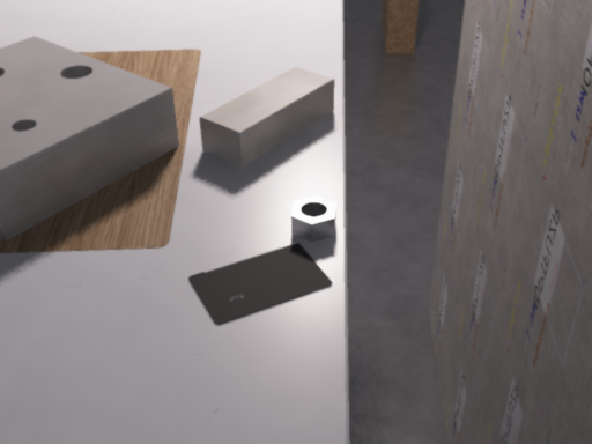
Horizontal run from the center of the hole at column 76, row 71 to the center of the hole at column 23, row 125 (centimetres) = 10.0
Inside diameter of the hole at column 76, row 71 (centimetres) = 2.8
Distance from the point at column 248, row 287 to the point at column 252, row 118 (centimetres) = 18.4
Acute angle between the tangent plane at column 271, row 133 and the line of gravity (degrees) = 0
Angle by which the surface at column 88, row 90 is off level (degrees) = 0
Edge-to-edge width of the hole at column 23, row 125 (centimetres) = 1.9
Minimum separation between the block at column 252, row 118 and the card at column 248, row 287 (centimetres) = 11.5
